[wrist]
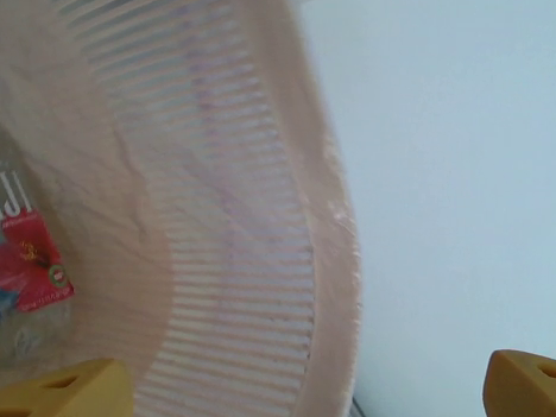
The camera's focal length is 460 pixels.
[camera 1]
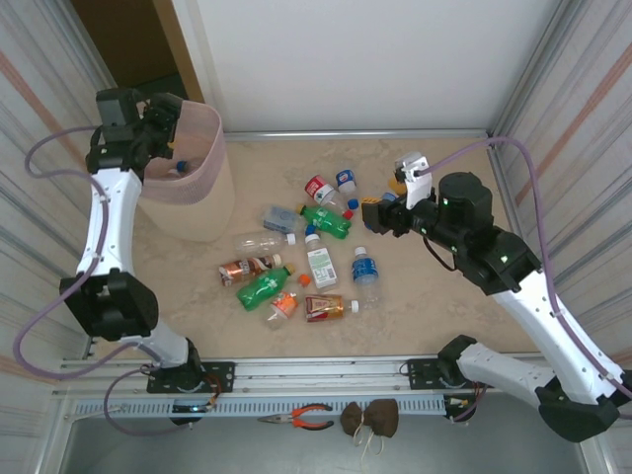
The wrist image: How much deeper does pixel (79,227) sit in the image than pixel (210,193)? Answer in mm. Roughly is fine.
59 mm
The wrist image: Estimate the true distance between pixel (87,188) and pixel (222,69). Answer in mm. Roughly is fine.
120 mm
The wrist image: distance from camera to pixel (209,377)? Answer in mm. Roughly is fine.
213 mm
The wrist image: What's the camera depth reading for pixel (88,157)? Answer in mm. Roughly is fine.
243 mm
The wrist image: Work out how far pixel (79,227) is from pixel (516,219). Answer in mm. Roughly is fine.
425 mm
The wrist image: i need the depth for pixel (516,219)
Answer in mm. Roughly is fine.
482 mm
